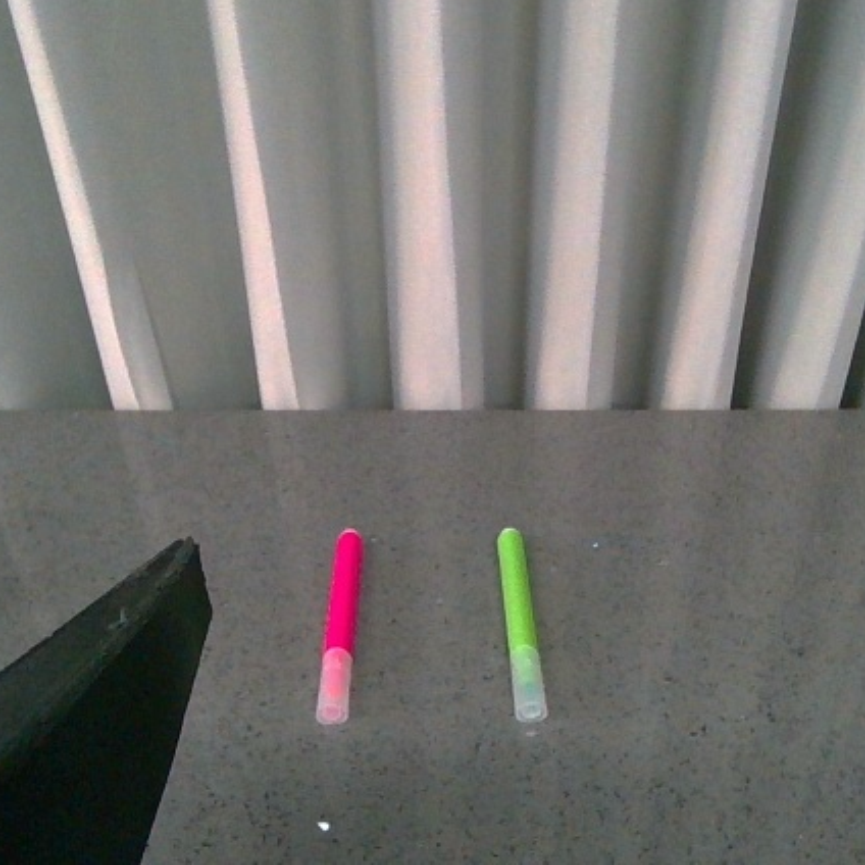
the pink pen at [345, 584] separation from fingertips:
0.389m
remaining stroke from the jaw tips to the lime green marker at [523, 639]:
0.232m
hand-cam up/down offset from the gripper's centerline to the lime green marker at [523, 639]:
0.266m down
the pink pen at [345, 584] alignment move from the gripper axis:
0.076m left / 0.266m down
